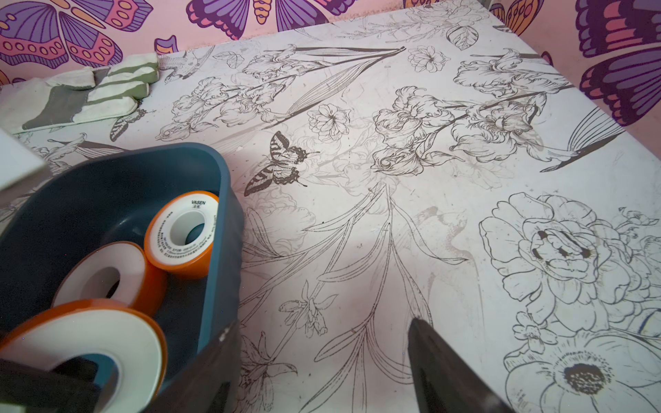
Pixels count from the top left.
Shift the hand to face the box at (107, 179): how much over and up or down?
19.8 centimeters left, 1.2 centimeters up
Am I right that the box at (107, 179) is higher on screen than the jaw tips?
yes
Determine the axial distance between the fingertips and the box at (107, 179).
13.1 centimeters
